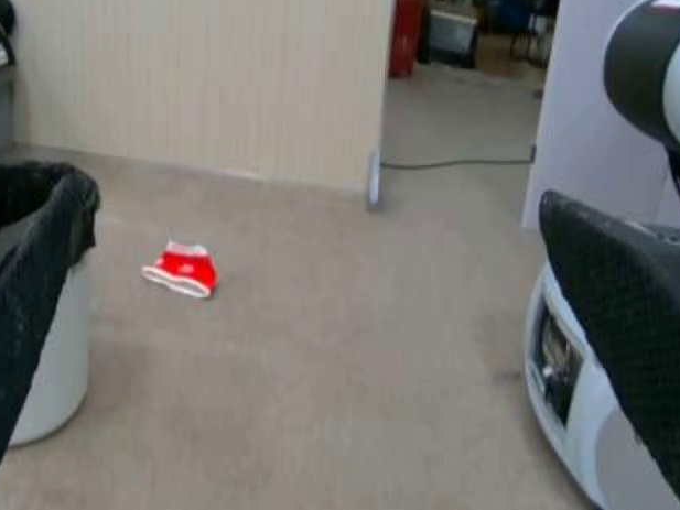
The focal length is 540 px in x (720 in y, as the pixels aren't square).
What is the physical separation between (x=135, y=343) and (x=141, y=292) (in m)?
0.15

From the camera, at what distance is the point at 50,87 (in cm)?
160.5

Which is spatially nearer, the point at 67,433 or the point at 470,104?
the point at 67,433

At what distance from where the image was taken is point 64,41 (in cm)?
156.6

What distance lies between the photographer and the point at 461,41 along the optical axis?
4.25 meters

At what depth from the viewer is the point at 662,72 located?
26.60 inches

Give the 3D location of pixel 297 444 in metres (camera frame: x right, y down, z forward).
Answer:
(-0.064, 0.207, 0.798)

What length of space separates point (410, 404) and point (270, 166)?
925 millimetres

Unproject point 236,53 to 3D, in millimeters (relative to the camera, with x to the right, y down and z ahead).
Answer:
(-311, -456, 1587)

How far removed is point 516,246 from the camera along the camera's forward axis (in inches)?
59.81

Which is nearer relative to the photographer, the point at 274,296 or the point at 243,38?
the point at 274,296

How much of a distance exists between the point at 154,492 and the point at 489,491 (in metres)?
0.46

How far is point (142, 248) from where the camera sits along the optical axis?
1.22 metres

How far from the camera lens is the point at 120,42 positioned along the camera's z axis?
1.57 meters

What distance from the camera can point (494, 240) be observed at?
1545 millimetres

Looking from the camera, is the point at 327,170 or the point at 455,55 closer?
the point at 327,170

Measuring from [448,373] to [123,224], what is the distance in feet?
2.68

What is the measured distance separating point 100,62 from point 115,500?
1234mm

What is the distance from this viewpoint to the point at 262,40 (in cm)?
157.8

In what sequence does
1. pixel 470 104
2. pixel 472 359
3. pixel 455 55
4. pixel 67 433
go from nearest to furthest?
pixel 67 433 < pixel 472 359 < pixel 470 104 < pixel 455 55

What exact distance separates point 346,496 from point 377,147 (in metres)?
1.06

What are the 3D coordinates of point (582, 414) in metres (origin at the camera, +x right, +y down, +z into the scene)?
(0.316, 0.157, 0.761)

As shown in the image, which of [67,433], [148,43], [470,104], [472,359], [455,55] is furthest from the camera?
[455,55]
